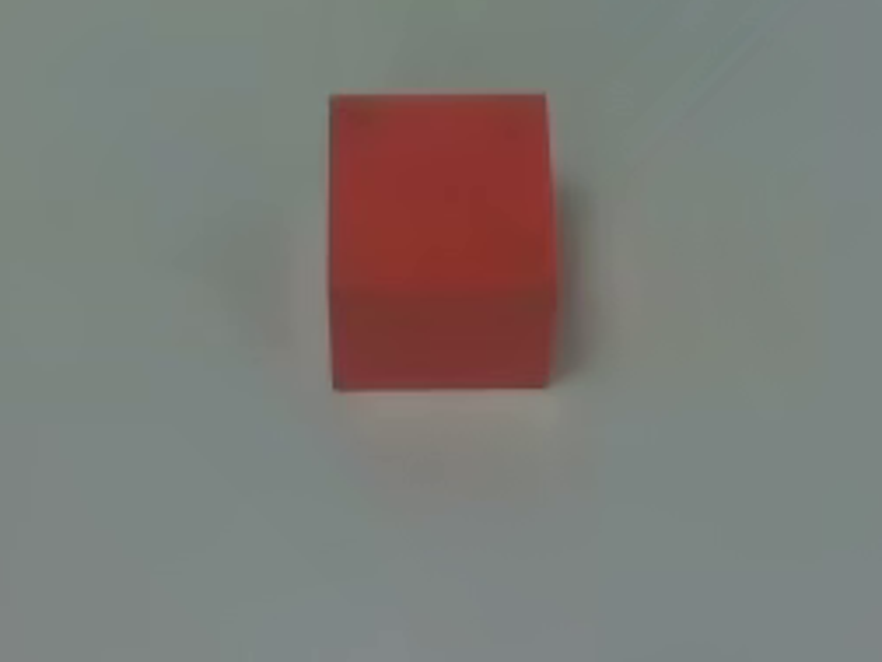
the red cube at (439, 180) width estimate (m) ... 0.04
